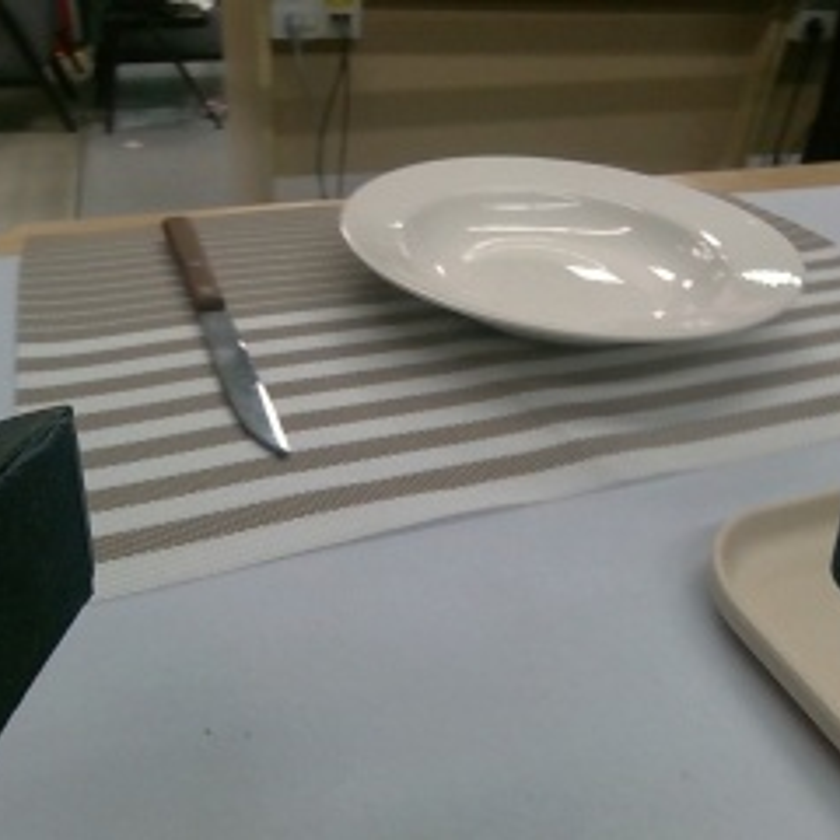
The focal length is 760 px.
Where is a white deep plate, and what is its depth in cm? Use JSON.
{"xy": [575, 253], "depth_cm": 39.6}
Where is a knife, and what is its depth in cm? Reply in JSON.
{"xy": [243, 390], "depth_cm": 29.2}
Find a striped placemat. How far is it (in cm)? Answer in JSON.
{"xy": [449, 418], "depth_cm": 28.7}
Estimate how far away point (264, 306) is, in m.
0.35
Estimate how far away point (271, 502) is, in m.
0.24
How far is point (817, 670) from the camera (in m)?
0.20
